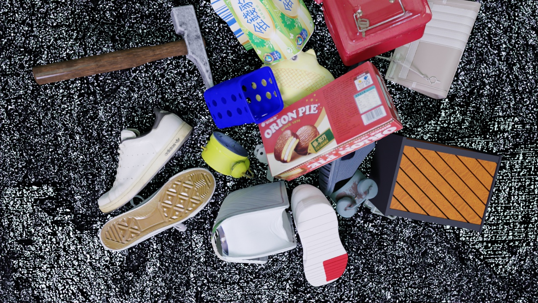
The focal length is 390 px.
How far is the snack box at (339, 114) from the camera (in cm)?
67.7
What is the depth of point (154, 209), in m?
0.724
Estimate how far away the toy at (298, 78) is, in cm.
74.5
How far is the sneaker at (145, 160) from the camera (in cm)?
74.8
